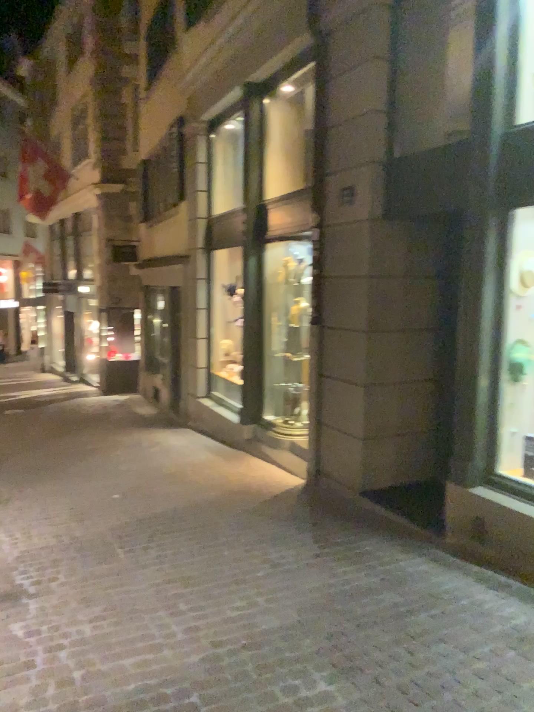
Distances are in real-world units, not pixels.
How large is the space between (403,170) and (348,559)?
10.0 feet

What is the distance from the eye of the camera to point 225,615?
3240 mm

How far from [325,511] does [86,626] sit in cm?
230

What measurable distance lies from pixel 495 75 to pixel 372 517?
332 centimetres

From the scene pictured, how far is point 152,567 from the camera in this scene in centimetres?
392

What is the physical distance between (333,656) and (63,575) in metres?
1.92

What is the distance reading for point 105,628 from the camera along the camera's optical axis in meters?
3.11

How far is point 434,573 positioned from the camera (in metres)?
3.72

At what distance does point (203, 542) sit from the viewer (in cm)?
435

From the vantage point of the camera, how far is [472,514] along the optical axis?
13.3 ft

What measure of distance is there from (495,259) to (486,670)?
8.00 feet

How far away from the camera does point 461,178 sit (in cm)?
420

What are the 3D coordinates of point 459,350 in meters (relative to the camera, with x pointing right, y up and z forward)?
(1.34, -0.02, 4.10)

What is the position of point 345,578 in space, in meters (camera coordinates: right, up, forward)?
(0.49, -1.43, 3.68)

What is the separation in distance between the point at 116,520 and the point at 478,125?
160 inches

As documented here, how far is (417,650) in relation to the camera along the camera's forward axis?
284cm

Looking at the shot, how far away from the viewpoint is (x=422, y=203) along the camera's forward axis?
462 centimetres

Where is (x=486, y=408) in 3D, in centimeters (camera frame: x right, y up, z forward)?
(151, -41, 403)
